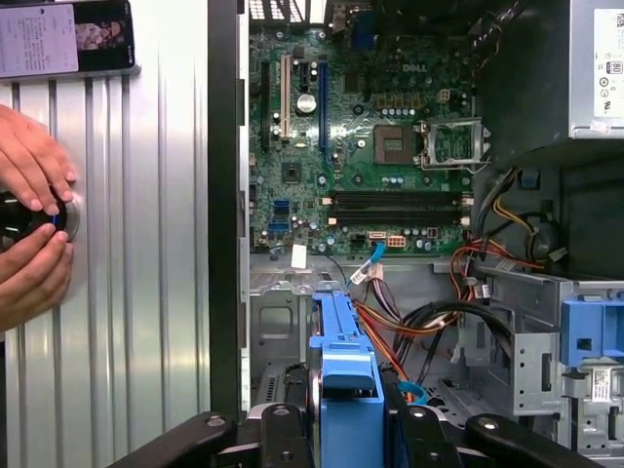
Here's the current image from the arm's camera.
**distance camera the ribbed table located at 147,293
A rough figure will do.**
The depth of the ribbed table located at 147,293 is 428 millimeters.

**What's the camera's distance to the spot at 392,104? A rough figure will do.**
From the viewpoint of this photo, the spot at 392,104 is 413 millimeters away.

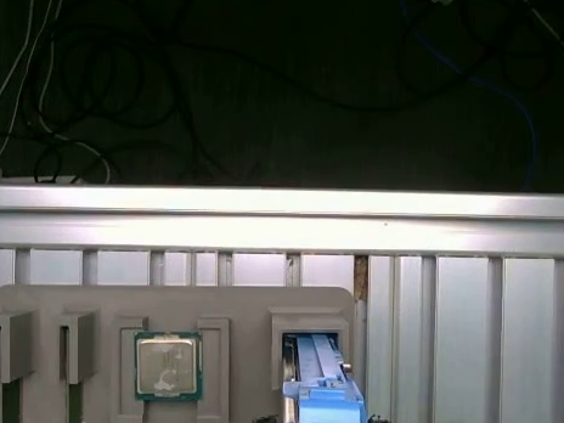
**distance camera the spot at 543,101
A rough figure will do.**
The depth of the spot at 543,101 is 1141 millimeters.

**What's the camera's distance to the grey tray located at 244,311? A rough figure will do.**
From the viewpoint of this photo, the grey tray located at 244,311 is 271 millimeters away.

